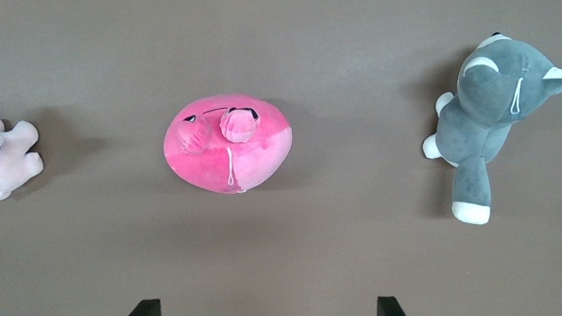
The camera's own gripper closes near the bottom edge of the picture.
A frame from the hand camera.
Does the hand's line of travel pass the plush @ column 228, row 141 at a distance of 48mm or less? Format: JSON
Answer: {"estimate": false}
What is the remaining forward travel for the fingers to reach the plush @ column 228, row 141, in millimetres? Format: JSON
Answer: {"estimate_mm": 323}
